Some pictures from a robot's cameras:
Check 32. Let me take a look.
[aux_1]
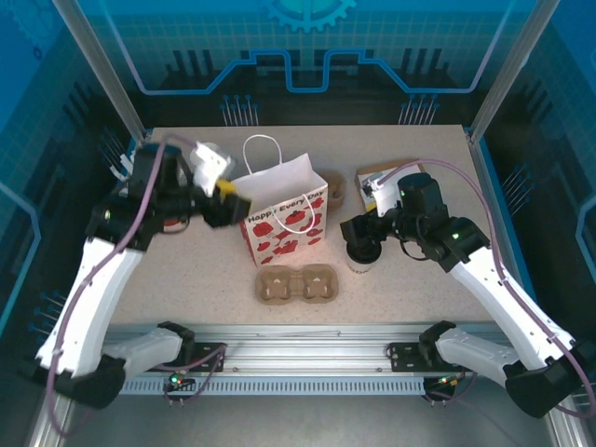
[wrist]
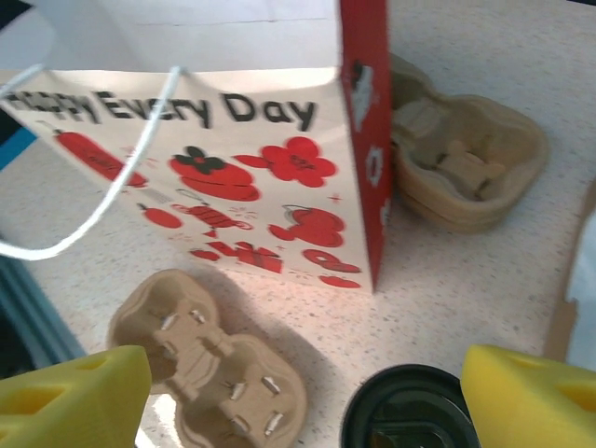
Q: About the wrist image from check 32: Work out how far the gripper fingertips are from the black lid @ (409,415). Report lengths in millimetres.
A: 141 mm
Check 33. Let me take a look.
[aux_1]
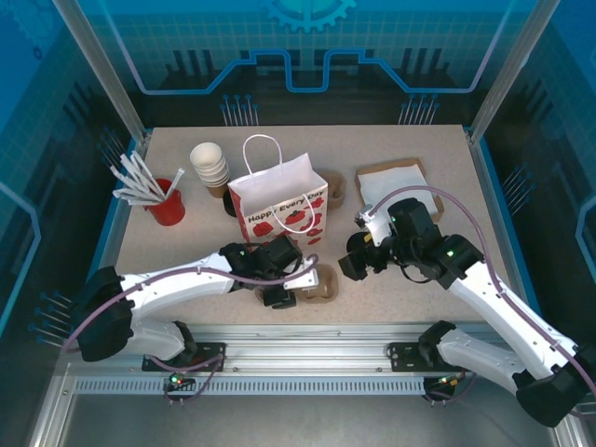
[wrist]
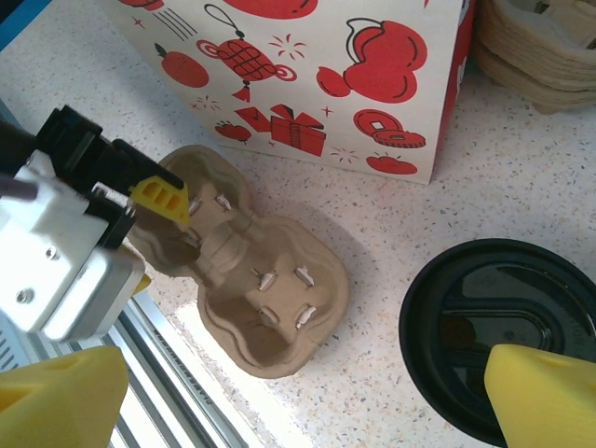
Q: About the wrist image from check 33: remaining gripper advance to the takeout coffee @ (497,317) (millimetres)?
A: 54 mm
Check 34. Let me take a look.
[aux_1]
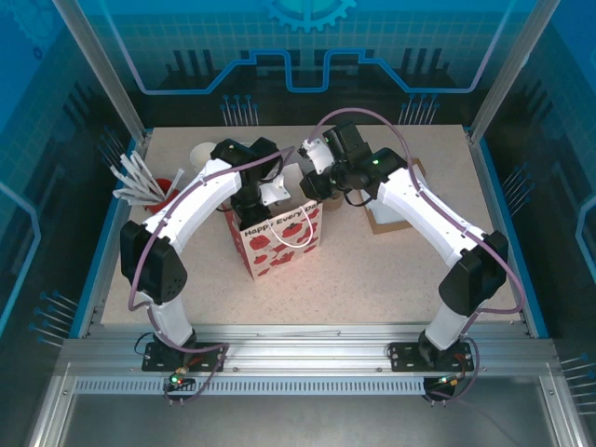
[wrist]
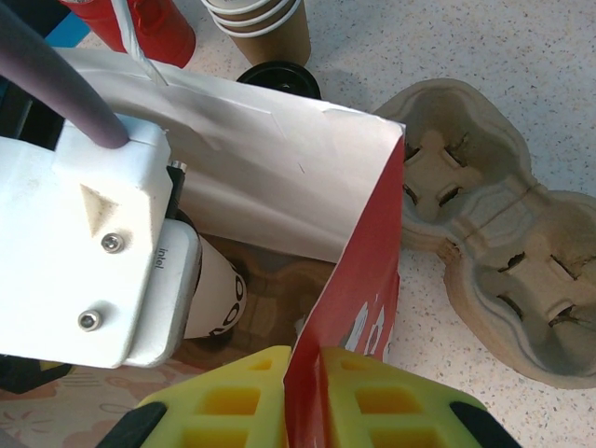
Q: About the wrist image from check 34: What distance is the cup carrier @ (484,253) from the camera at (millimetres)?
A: 230 mm
